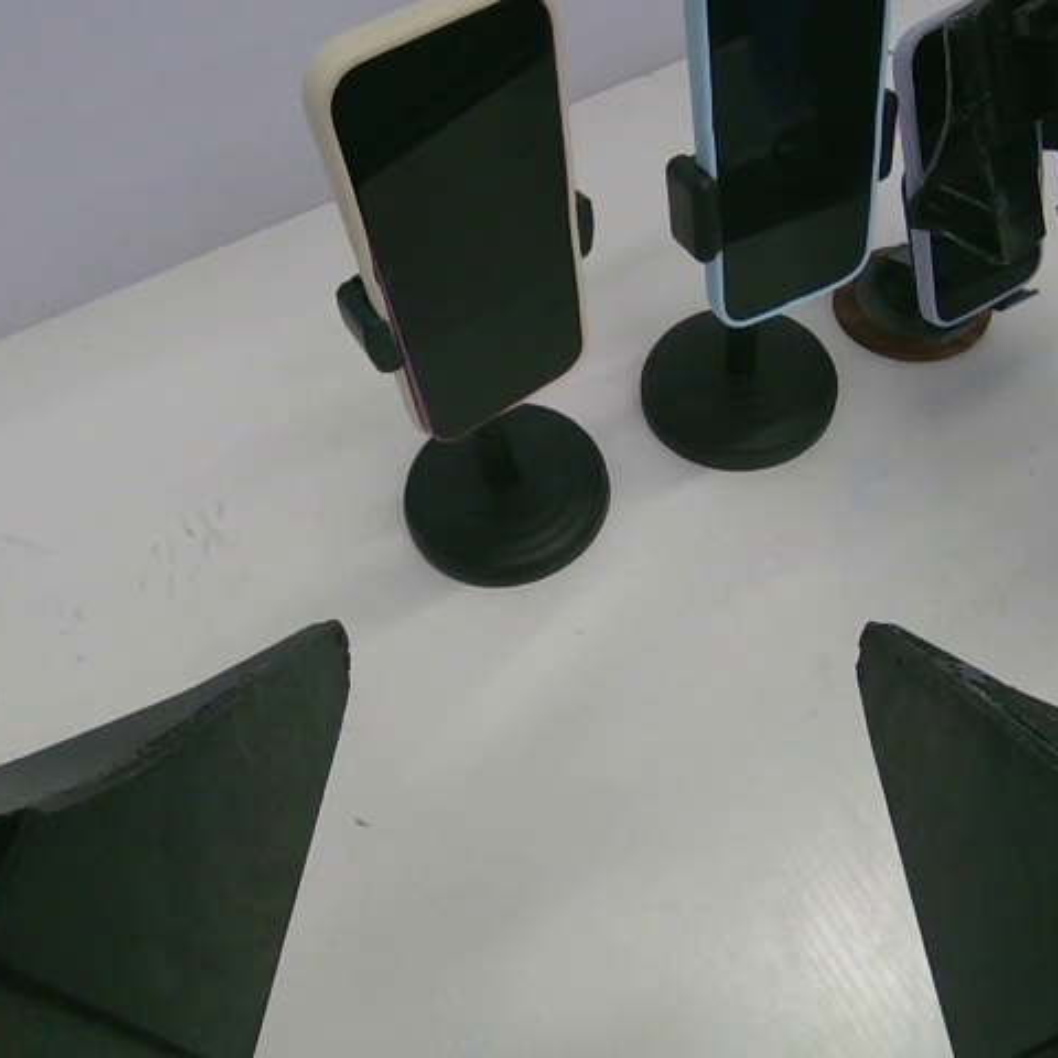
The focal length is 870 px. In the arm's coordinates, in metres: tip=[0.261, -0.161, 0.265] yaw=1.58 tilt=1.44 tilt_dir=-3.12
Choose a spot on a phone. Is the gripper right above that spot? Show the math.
Phone: at (437, 115)
Where the gripper would land: (663, 901)
Error right in the image ≈ -0.047 m
Error up in the image ≈ 0.157 m
Image right, in the arm's axes = (cos(yaw), sin(yaw)) = (cos(1.58), sin(1.58)) = (-0.009, 1.000)
Image up, in the arm's axes = (-sin(yaw), cos(yaw)) = (-1.000, -0.009)
Move = error right × image right + error up × image up = -0.047 × (-0.009, 1.000) + 0.157 × (-1.000, -0.009) = (-0.157, -0.048) m
New position = tip + move = (0.261, -0.161) + (-0.157, -0.048) = (0.104, -0.209) m
Length of the move = √((-0.157)² + (-0.048)²) = 0.164 m
Lined up (within 0.02 m)? 0.164 ≥ 0.02, so no
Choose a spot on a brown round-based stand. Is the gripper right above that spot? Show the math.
Brown round-based stand: at (878, 307)
Where the gripper would land: (663, 901)
Error right in the image ≈ 0.136 m
Error up in the image ≈ 0.322 m
Image right, in the arm's axes = (cos(yaw), sin(yaw)) = (cos(1.58), sin(1.58)) = (-0.009, 1.000)
Image up, in the arm's axes = (-sin(yaw), cos(yaw)) = (-1.000, -0.009)
Move = error right × image right + error up × image up = 0.136 × (-0.009, 1.000) + 0.322 × (-1.000, -0.009) = (-0.323, 0.133) m
New position = tip + move = (0.261, -0.161) + (-0.323, 0.133) = (-0.062, -0.028) m
Length of the move = √((-0.323)² + 0.133²) = 0.349 m
Lined up (within 0.02 m)? 0.349 ≥ 0.02, so no
